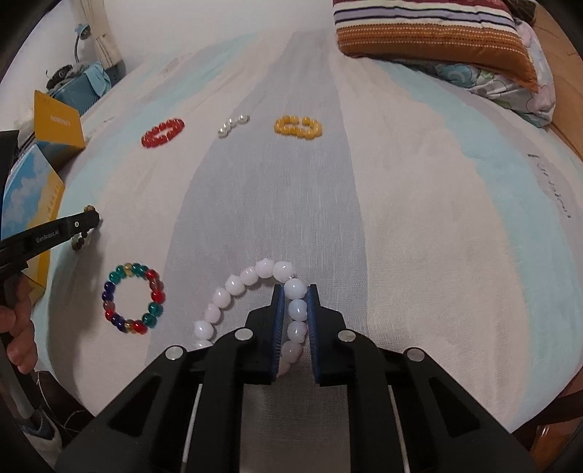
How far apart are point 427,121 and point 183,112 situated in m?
0.395

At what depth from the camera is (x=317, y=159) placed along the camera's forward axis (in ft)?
0.654

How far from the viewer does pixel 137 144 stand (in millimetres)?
263

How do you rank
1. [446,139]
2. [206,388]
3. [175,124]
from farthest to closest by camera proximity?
[175,124]
[446,139]
[206,388]

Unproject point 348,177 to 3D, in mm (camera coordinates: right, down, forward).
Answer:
(43, -51, 184)

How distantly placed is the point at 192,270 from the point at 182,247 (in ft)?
0.076

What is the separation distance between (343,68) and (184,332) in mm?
586

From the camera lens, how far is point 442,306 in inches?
4.69

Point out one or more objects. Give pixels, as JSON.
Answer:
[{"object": "multicolour bead bracelet", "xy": [133, 298]}, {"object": "yellow bead bracelet", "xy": [297, 127]}, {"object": "red bead bracelet", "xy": [163, 133]}, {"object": "pale pink bead bracelet", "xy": [237, 286]}]

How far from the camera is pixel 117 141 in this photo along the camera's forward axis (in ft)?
0.960

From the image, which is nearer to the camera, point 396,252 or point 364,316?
point 364,316

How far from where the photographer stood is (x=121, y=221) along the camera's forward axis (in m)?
0.175

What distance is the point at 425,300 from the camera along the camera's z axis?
0.123 meters

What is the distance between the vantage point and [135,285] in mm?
140

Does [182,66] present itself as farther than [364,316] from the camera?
Yes

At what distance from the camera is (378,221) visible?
15.7 cm

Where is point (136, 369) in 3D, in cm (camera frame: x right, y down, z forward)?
(-11.2, 9.2, 10.4)

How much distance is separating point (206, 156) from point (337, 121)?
0.156 metres
